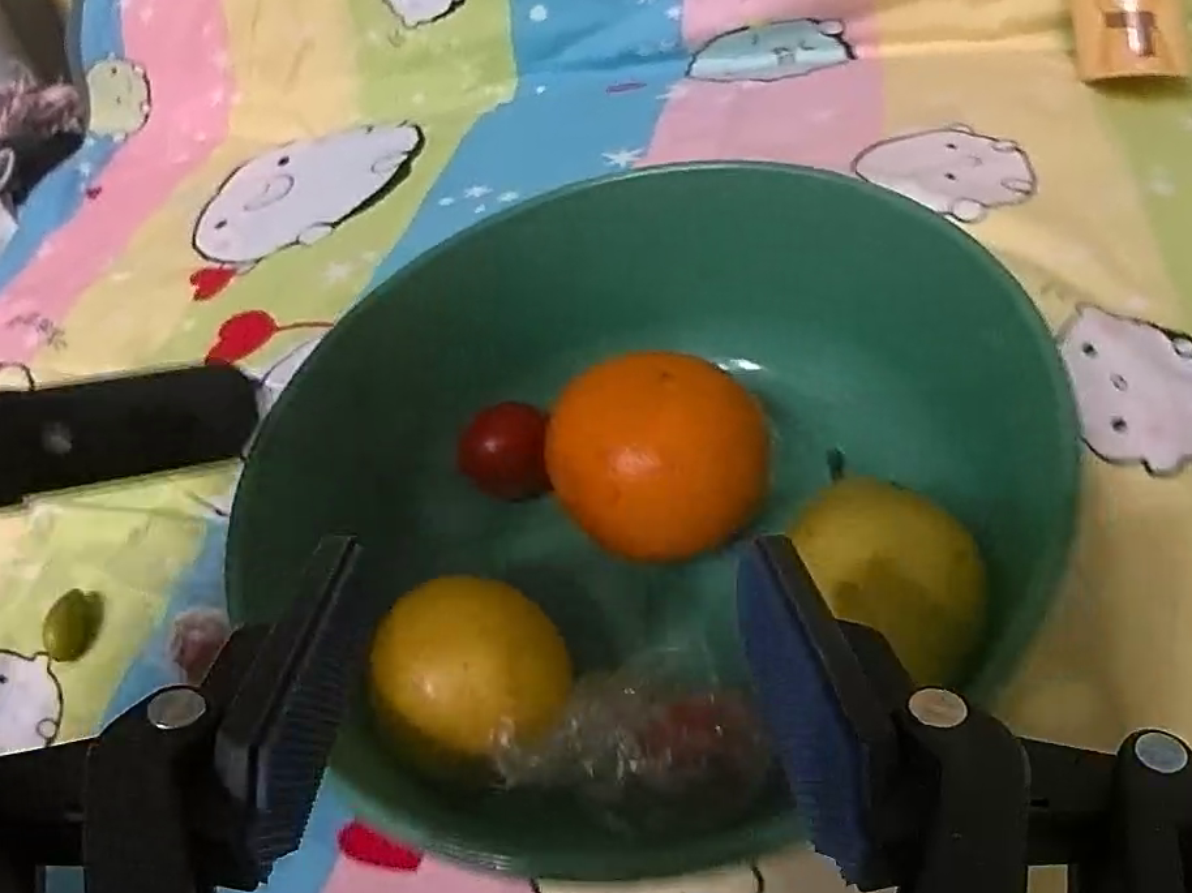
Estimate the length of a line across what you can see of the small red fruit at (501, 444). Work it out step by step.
Physical size ≈ 3.2 cm
Opposite edges: (500, 403), (504, 499)
Apparent size = sqrt((504 - 500)^2 + (499 - 403)^2) = 96 px
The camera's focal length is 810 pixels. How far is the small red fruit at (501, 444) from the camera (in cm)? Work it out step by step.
Distance from the camera = focal length * physical size / apparent size = 810 * 3.2 / 96 = 27.0 cm
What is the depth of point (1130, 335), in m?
0.230
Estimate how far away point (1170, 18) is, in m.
0.288
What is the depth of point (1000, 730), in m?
0.068
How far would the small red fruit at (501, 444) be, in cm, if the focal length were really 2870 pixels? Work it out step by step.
Distance from the camera = focal length * physical size / apparent size = 2870 * 3.2 / 96 = 95.7 cm
